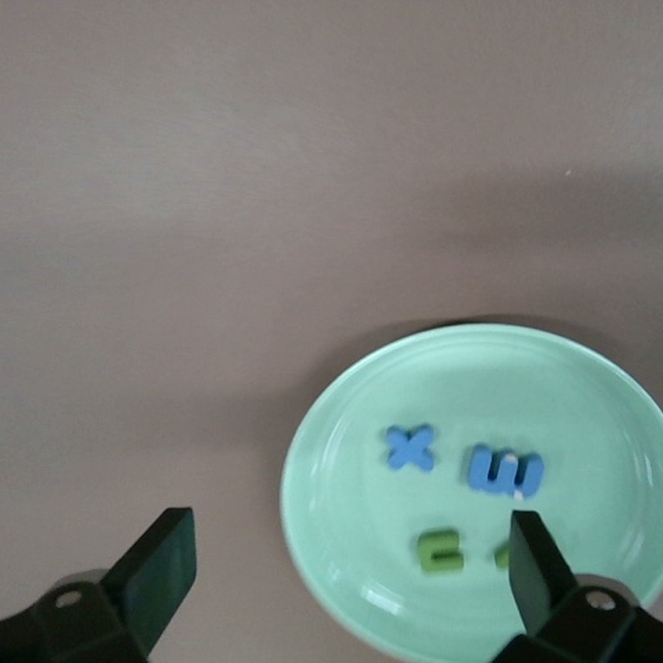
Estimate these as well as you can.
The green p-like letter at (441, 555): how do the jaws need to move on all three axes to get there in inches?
right by 1.6 / down by 2.8 / forward by 5.0
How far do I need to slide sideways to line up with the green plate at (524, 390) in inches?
right by 3.1
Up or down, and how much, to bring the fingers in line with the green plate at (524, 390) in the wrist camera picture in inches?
up by 1.0
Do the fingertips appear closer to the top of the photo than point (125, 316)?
nope
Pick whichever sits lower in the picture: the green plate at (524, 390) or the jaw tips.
the jaw tips
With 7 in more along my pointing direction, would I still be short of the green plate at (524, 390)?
nope
